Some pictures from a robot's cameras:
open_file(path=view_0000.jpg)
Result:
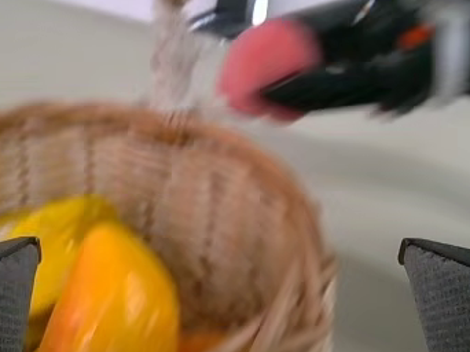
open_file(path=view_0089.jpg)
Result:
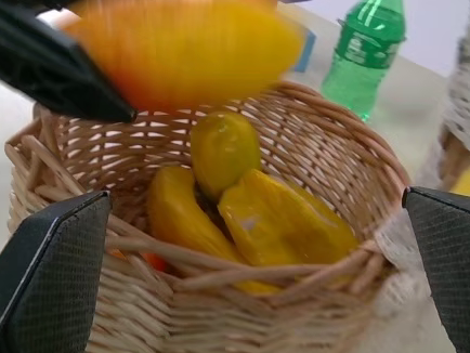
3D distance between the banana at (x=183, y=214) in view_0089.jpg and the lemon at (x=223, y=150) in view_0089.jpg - 5.0 centimeters
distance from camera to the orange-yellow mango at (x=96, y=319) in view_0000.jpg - 17.8 centimeters
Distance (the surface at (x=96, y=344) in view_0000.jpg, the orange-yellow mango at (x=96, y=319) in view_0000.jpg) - 0.9 centimeters
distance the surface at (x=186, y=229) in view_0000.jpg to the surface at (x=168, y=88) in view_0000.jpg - 7.3 centimeters
